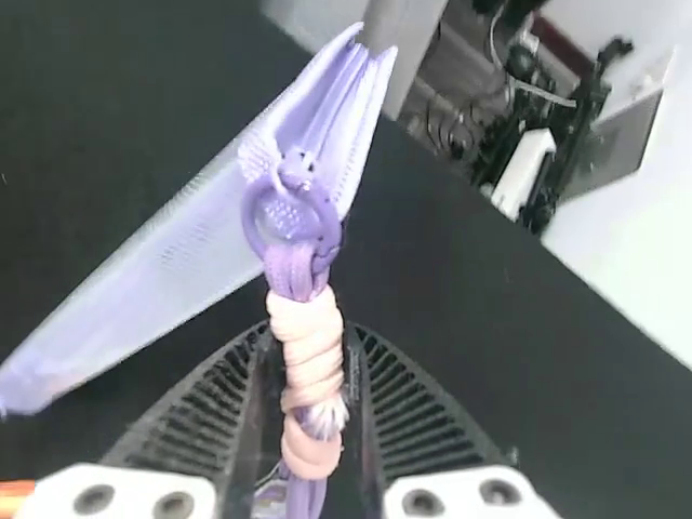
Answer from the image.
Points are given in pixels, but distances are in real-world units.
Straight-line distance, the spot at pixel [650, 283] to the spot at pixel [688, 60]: 56 centimetres.
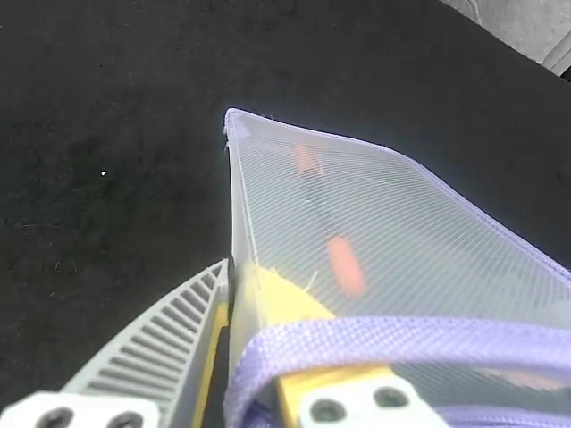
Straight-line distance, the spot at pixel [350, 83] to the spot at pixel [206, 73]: 10 centimetres.
